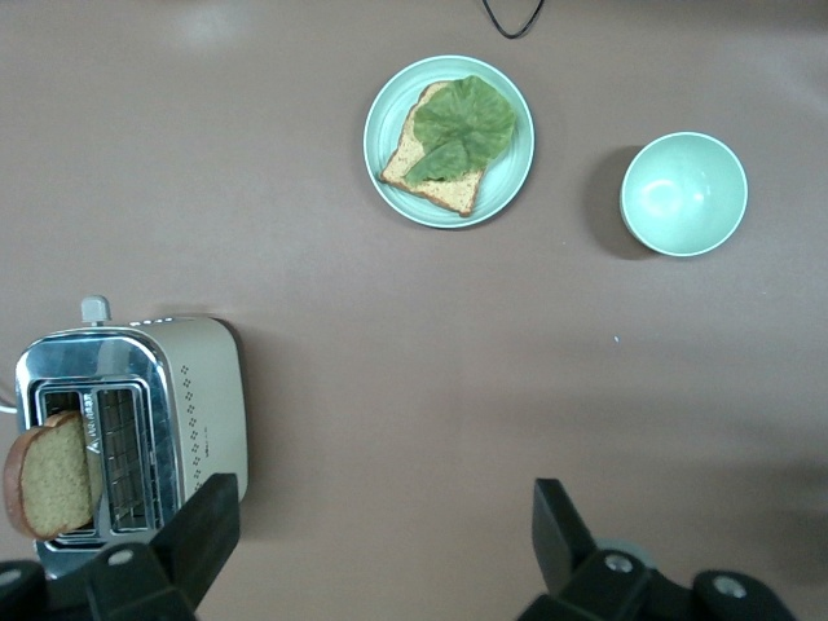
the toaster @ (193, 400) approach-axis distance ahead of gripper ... 338 millimeters
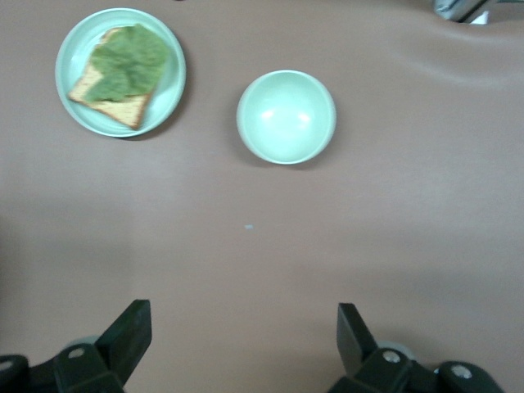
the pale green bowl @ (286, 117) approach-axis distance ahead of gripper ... 346 millimeters
